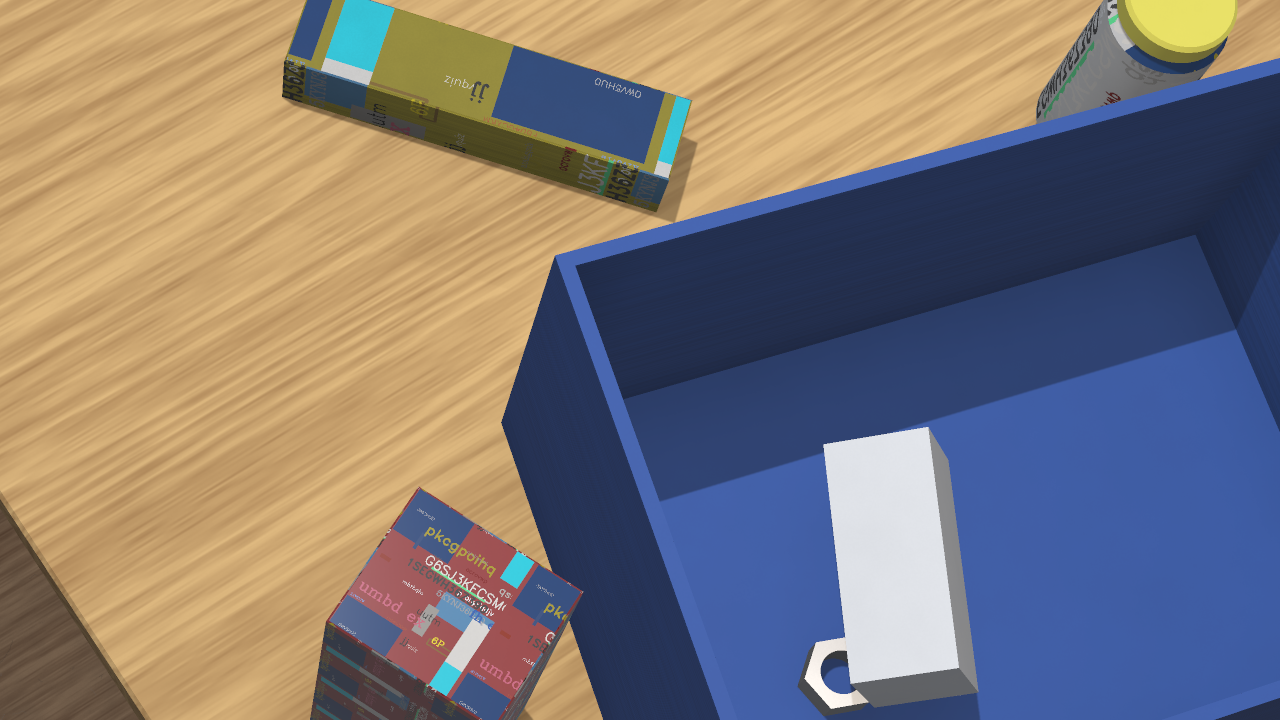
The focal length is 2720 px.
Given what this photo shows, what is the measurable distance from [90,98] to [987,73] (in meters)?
0.456

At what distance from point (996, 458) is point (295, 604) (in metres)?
0.349

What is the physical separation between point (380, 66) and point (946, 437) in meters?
0.330

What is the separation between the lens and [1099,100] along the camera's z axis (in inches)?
52.29

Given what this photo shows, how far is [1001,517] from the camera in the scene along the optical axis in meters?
1.328

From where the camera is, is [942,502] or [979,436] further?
[979,436]

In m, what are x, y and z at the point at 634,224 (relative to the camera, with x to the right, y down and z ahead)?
(-0.003, -0.067, 1.354)

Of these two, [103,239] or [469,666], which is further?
[103,239]

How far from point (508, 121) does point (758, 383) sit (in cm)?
17.6

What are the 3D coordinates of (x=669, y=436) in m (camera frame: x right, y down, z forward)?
(0.014, 0.037, 1.316)

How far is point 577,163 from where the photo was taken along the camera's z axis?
1329mm

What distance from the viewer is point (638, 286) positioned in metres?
1.159

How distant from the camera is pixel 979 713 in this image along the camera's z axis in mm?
1293

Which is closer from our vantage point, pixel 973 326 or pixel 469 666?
pixel 469 666

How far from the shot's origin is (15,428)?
1273 mm

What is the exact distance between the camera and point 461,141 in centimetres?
134.1

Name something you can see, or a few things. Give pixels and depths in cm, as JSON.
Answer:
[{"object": "box", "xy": [486, 98], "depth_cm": 131.8}, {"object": "nut", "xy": [817, 686], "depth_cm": 126.8}]

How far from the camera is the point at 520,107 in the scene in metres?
1.320
